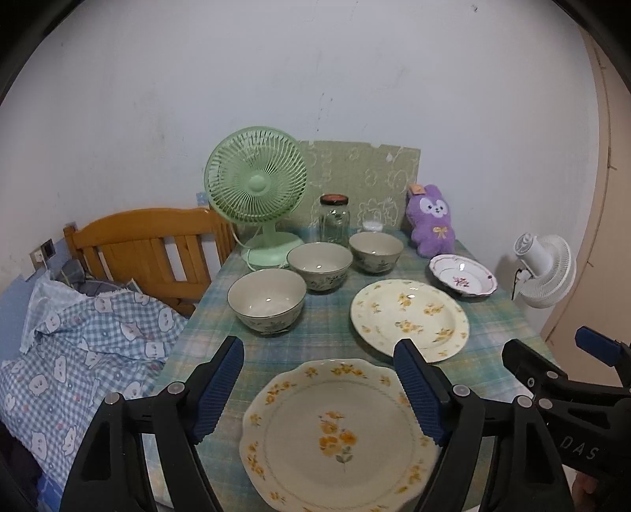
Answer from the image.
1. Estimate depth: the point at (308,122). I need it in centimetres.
About 57.4 centimetres
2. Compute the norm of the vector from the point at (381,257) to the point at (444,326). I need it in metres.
About 0.188 metres
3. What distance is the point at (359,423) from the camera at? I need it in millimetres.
About 248 millimetres
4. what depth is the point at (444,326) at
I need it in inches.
About 14.7 inches
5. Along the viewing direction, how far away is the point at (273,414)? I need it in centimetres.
About 24.9 centimetres
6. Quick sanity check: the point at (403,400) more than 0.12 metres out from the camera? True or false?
True
